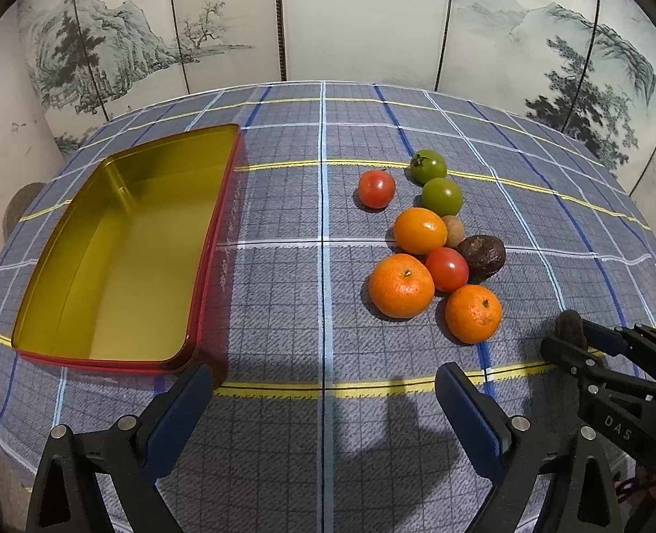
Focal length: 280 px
Tell me how far into the scene the spot at 227,143 sits, measured from the camera. (in mm) Answer: Close to 257mm.
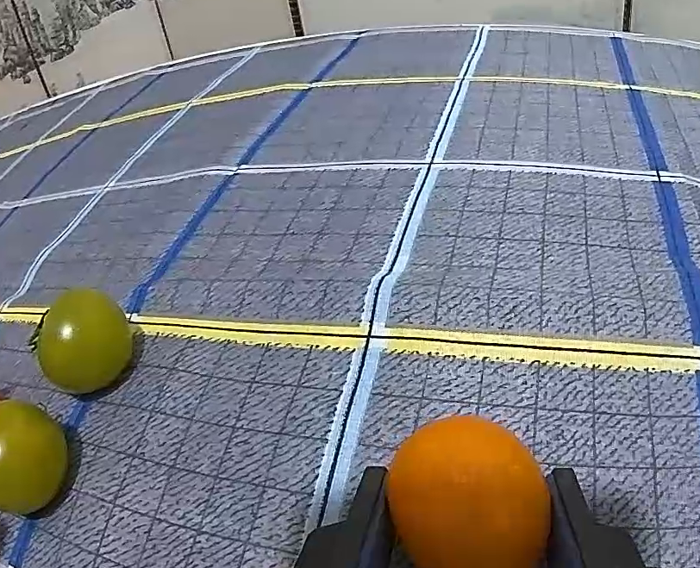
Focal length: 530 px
Tell me how far into the scene the spot at 375,96 sits, measured from the camera. (in mm) Answer: Close to 312mm.
